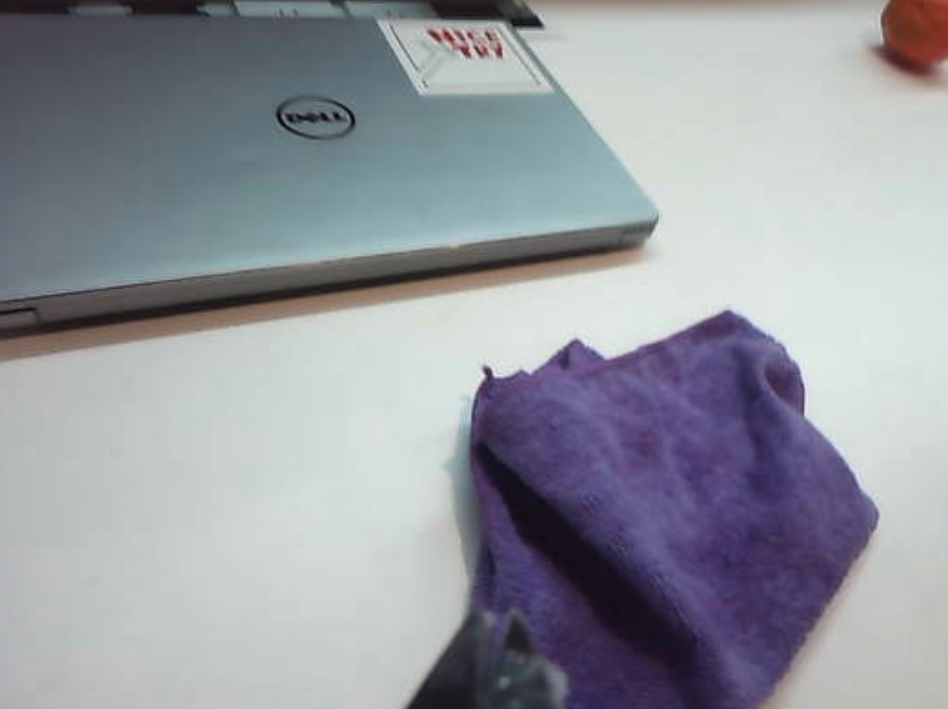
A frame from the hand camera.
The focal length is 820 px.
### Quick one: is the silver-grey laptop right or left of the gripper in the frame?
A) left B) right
A

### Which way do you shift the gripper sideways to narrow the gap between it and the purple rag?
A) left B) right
B

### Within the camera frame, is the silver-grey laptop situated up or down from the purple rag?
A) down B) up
B

